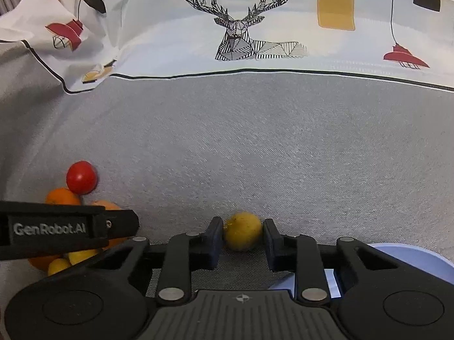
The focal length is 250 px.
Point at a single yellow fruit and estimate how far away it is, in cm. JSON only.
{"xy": [242, 231], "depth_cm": 14.3}
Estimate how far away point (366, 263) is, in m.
0.079
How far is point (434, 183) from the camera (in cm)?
17.4
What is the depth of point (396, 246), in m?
0.129
